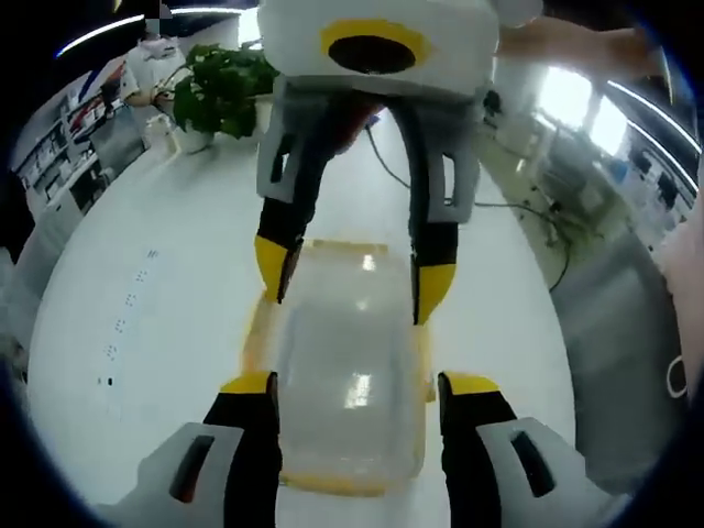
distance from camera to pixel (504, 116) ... 246.9 cm
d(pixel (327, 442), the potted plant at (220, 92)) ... 57.6 cm
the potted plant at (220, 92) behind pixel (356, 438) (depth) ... 15.5 cm
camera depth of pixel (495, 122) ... 265.3 cm
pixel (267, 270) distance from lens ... 12.7 cm
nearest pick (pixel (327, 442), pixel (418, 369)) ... pixel (327, 442)
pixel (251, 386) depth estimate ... 8.5 cm
